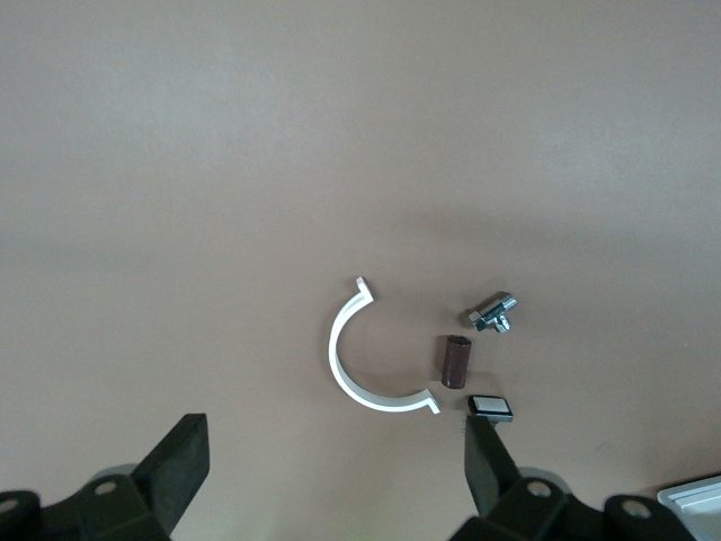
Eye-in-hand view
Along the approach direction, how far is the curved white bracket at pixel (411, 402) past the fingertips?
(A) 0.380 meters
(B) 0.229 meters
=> A
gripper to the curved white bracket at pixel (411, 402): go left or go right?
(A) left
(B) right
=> B
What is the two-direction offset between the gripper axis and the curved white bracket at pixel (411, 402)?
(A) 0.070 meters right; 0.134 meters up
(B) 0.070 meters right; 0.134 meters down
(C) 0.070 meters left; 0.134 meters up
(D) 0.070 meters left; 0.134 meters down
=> B
